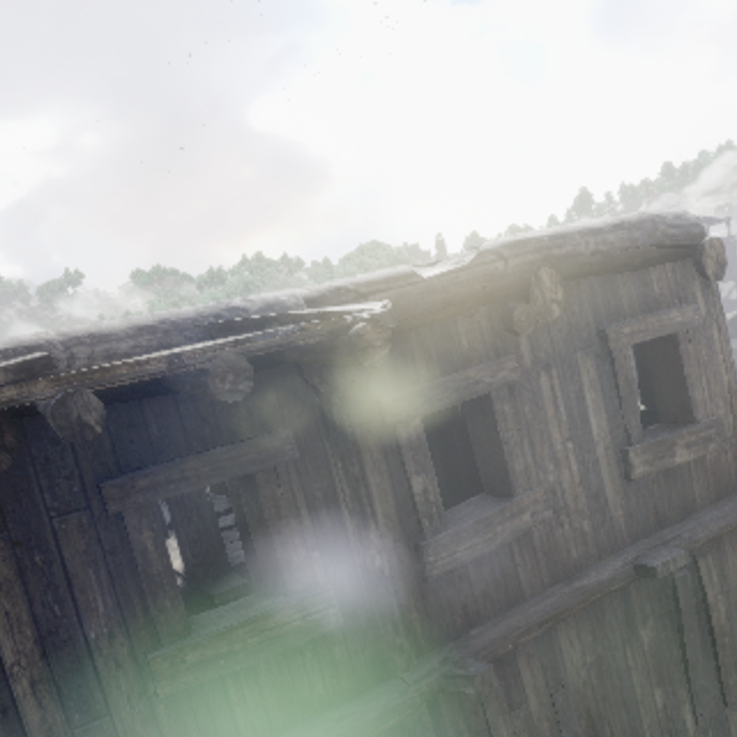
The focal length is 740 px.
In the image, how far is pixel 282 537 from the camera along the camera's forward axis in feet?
16.3

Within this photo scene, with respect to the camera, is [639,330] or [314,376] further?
[639,330]

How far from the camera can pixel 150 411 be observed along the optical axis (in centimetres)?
473

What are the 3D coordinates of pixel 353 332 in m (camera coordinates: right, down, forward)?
(-0.08, -0.16, 3.88)

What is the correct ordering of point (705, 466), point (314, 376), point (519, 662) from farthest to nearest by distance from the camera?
1. point (705, 466)
2. point (519, 662)
3. point (314, 376)

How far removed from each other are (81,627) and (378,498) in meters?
2.23

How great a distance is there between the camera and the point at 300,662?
496 cm

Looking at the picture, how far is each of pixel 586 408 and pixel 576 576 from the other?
4.86 feet

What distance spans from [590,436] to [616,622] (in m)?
1.71

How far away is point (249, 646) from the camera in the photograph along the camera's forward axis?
4696 mm

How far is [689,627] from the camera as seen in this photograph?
6843mm

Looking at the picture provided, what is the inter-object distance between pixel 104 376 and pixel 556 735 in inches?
193

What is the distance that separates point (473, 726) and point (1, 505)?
3860mm

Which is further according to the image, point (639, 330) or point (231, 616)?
point (639, 330)

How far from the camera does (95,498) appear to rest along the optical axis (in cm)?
445

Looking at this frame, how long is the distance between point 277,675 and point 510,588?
2.12 metres

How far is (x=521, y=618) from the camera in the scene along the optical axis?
5.81 metres

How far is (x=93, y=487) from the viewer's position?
4460 millimetres

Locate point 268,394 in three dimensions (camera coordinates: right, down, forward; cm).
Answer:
(-70, 22, 513)

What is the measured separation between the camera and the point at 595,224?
22.7 ft

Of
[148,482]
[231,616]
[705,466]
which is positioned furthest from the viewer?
[705,466]

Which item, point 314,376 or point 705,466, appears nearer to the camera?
point 314,376

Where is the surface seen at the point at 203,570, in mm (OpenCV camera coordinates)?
(-2071, 2561, 8944)
